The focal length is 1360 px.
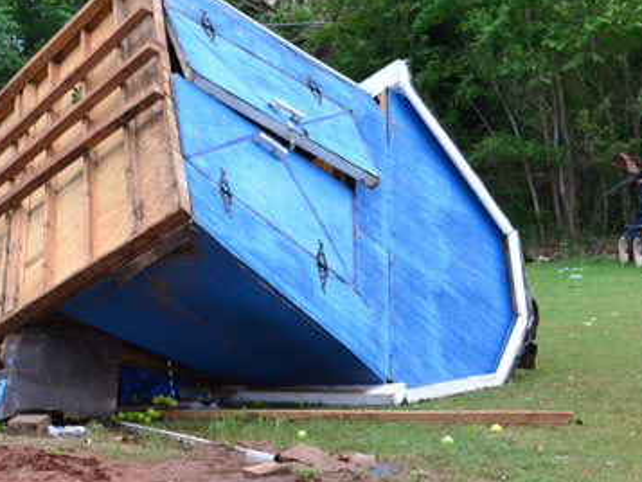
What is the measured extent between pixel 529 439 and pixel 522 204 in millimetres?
24521

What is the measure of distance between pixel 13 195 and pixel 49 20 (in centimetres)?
2593

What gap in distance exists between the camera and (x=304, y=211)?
9.90 metres

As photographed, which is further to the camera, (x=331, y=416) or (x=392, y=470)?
(x=331, y=416)

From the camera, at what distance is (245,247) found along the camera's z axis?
28.8 ft

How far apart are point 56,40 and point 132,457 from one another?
531cm

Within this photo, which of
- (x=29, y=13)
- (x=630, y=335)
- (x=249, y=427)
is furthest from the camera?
(x=29, y=13)

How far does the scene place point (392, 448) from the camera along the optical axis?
8.47 meters

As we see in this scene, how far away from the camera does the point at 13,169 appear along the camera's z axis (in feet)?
34.4

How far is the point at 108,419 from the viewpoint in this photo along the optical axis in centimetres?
942

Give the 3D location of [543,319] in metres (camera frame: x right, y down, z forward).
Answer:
(2.77, 0.98, 17.18)

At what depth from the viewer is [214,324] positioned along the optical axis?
9.42 m

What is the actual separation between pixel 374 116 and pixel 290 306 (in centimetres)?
317

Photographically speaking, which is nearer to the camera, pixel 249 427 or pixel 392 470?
pixel 392 470

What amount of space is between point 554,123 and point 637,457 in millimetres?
23127

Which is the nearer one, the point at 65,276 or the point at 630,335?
the point at 65,276

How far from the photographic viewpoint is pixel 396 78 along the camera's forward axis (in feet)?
40.5

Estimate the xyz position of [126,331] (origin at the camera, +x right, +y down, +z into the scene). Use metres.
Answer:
(-1.37, 0.64, 9.56)

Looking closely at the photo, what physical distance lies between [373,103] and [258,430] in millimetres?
3796

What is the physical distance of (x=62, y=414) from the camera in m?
9.23

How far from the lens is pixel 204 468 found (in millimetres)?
7824

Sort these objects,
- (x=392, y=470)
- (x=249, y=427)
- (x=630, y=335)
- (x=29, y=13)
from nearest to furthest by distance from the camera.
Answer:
1. (x=392, y=470)
2. (x=249, y=427)
3. (x=630, y=335)
4. (x=29, y=13)

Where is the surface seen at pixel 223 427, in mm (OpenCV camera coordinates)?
(-660, 1266, 9213)
